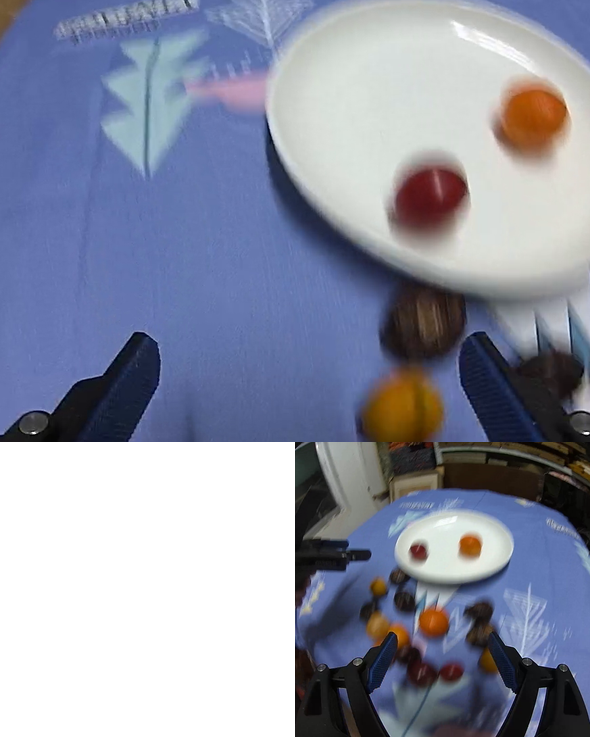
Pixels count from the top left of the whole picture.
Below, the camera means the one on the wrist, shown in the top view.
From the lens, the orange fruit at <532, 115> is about 22 cm away.
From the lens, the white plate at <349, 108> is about 27 cm away.
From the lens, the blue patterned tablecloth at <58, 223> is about 25 cm away.
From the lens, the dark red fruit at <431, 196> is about 20 cm away.
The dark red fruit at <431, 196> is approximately 3 cm in width.
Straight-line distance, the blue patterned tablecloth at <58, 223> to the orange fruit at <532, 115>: 31 cm.
